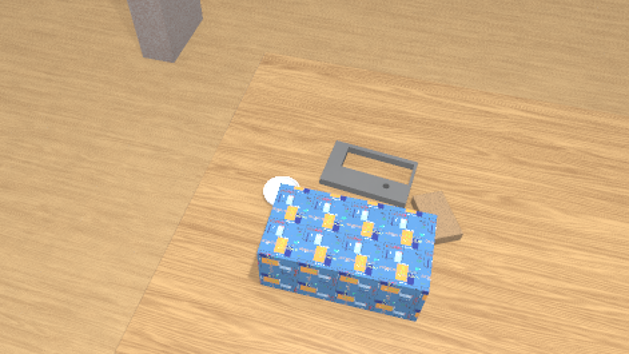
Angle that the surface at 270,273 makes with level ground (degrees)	90 degrees
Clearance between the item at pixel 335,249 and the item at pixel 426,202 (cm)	1.1 cm
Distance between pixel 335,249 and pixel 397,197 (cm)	20.3 cm
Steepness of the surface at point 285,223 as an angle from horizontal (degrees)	0 degrees
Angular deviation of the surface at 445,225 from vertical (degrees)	90 degrees
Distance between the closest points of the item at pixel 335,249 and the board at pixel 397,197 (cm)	7.0 cm
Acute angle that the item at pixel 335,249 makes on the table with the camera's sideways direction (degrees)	13 degrees
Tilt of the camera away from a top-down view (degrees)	38 degrees
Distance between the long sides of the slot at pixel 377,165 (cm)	4.7 cm
